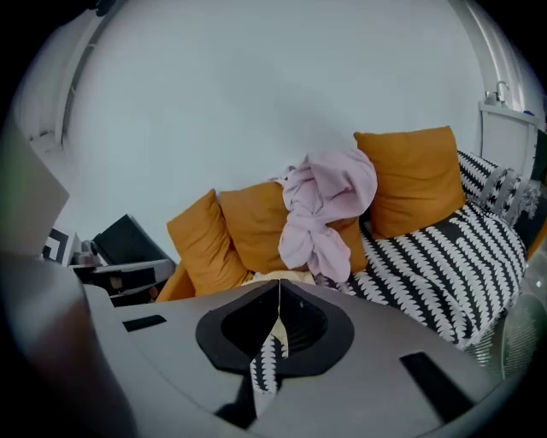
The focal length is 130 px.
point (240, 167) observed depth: 21.2 inches
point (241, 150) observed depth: 19.6 inches
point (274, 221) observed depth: 16.0 inches
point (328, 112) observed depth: 15.8 inches
